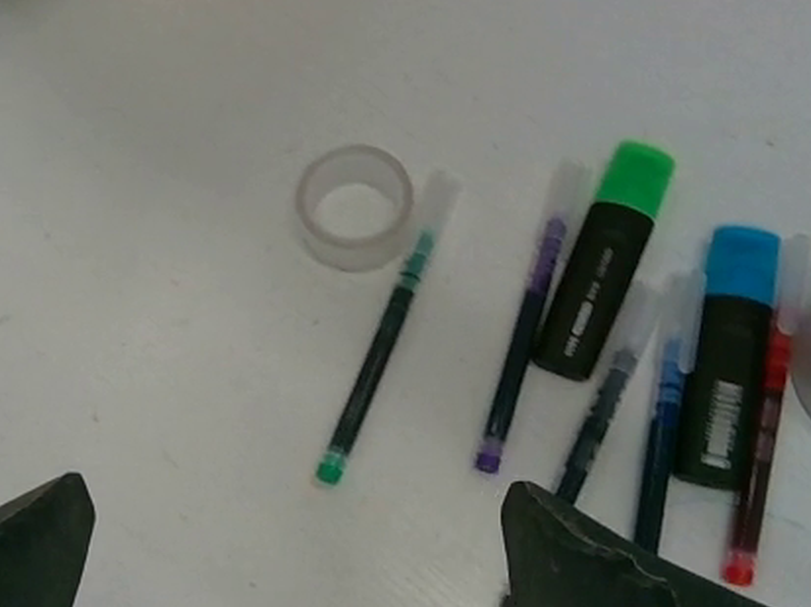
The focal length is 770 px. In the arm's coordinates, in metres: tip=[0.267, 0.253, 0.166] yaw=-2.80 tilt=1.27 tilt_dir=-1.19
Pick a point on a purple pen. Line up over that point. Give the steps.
Purple pen: pixel (568, 185)
Where the gripper would land: (348, 605)
Gap right in the picture ≈ 0.096 m
Gap up in the picture ≈ 0.176 m
Picture right, in the arm's axes = (cos(yaw), sin(yaw)) = (cos(-2.80), sin(-2.80)) = (-0.942, -0.335)
Picture up, in the arm's axes = (-sin(yaw), cos(yaw)) = (0.335, -0.942)
Move = gap right * picture right + gap up * picture up = 0.096 * (-0.942, -0.335) + 0.176 * (0.335, -0.942) = (-0.031, -0.198) m
Goal = tip + move = (0.267, 0.253) + (-0.031, -0.198) = (0.236, 0.055) m
Distance to move = sqrt((-0.031)^2 + (-0.198)^2) = 0.200 m
Lined up before moving (within 0.02 m)? 0.200 >= 0.02, so no
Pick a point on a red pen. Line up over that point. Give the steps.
Red pen: pixel (751, 501)
Where the gripper would land: (348, 605)
Gap right in the picture ≈ 0.146 m
Gap up in the picture ≈ 0.035 m
Picture right, in the arm's axes = (cos(yaw), sin(yaw)) = (cos(-2.80), sin(-2.80)) = (-0.942, -0.335)
Picture up, in the arm's axes = (-sin(yaw), cos(yaw)) = (0.335, -0.942)
Move = gap right * picture right + gap up * picture up = 0.146 * (-0.942, -0.335) + 0.035 * (0.335, -0.942) = (-0.126, -0.082) m
Goal = tip + move = (0.267, 0.253) + (-0.126, -0.082) = (0.141, 0.171) m
Distance to move = sqrt((-0.126)^2 + (-0.082)^2) = 0.150 m
Lined up before moving (within 0.02 m)? 0.150 >= 0.02, so no
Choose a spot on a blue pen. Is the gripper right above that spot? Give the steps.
Blue pen: pixel (686, 289)
Where the gripper would land: (348, 605)
Gap right in the picture ≈ 0.138 m
Gap up in the picture ≈ 0.124 m
Picture right, in the arm's axes = (cos(yaw), sin(yaw)) = (cos(-2.80), sin(-2.80)) = (-0.942, -0.335)
Picture up, in the arm's axes = (-sin(yaw), cos(yaw)) = (0.335, -0.942)
Move = gap right * picture right + gap up * picture up = 0.138 * (-0.942, -0.335) + 0.124 * (0.335, -0.942) = (-0.088, -0.163) m
Goal = tip + move = (0.267, 0.253) + (-0.088, -0.163) = (0.179, 0.090) m
Distance to move = sqrt((-0.088)^2 + (-0.163)^2) = 0.185 m
Lined up (within 0.02 m)? 0.185 >= 0.02, so no
